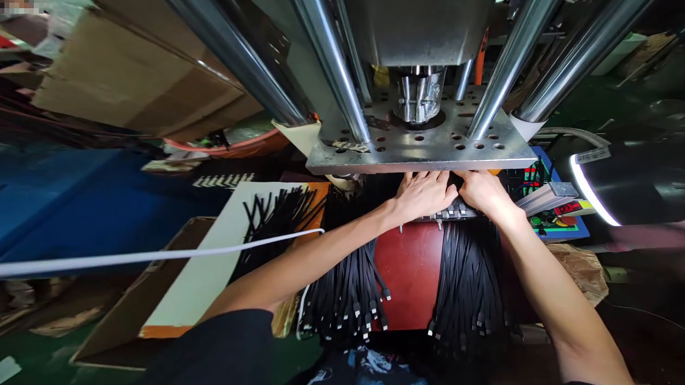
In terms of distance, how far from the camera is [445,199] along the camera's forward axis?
0.807ft

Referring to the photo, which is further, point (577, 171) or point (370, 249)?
point (370, 249)

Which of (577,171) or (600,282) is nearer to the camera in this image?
(577,171)

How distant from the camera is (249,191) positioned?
57.3 cm

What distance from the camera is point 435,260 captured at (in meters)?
0.30

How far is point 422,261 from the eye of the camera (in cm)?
31.2

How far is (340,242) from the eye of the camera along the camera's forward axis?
0.800 ft

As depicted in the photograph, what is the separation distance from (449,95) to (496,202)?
0.25m

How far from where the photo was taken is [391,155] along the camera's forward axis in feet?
0.96

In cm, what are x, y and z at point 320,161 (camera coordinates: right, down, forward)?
(-2.2, -4.9, 23.0)

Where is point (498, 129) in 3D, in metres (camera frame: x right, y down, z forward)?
(0.202, -0.114, 0.173)

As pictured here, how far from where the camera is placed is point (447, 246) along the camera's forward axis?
0.31m

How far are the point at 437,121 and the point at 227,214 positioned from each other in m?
0.55

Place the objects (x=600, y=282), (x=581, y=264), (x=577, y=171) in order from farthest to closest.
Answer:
(x=581, y=264) > (x=600, y=282) > (x=577, y=171)

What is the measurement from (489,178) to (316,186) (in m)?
0.41

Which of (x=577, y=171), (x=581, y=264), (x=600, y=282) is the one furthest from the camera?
(x=581, y=264)

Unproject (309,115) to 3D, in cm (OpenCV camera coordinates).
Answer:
(-4.2, -15.1, 29.4)

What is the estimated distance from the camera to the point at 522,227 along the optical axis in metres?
0.18

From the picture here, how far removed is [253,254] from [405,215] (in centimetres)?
34.8

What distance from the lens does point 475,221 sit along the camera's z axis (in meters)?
0.31

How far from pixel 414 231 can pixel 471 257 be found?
0.440ft

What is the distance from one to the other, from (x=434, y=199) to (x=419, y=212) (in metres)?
0.04
